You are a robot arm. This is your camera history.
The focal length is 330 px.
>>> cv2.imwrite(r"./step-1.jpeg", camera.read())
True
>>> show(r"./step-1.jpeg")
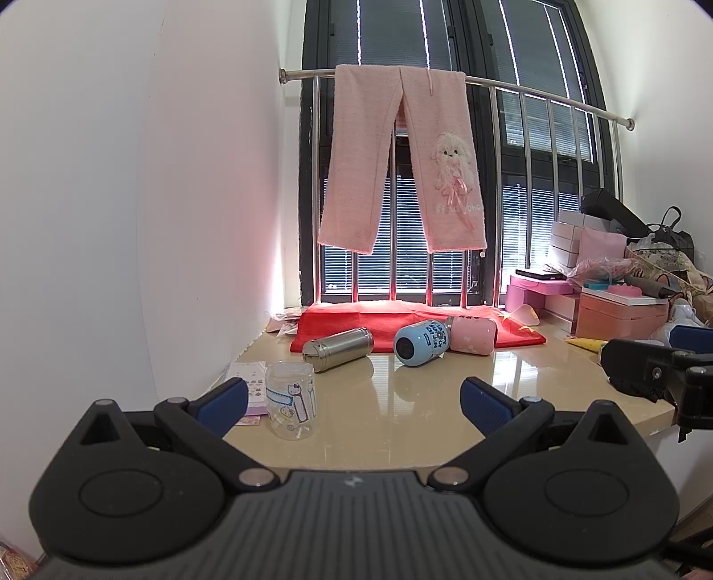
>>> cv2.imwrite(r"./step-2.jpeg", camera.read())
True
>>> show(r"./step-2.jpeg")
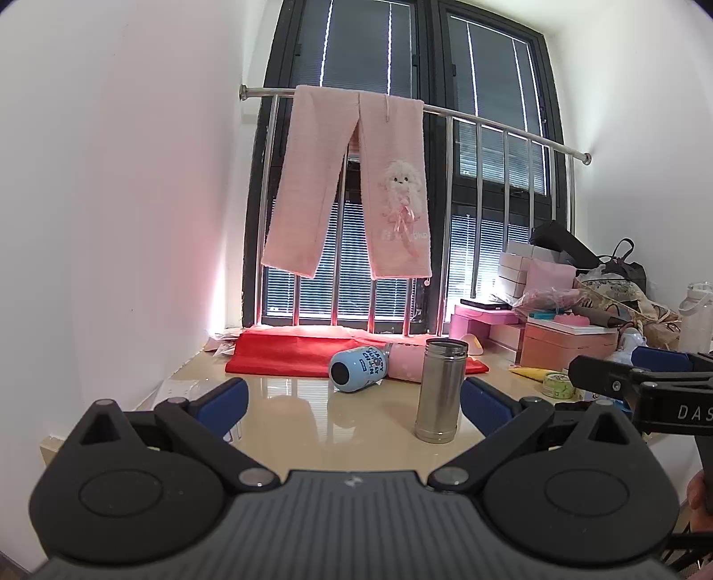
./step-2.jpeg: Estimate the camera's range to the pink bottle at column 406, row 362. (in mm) 711 mm
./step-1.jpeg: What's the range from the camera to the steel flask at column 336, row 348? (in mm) 666 mm
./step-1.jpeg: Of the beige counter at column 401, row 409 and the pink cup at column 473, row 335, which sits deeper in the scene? the pink cup
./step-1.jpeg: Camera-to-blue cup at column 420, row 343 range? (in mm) 642 mm
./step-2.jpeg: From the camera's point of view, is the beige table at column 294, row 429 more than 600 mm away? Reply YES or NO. NO
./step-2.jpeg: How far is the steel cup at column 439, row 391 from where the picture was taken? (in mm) 452 mm
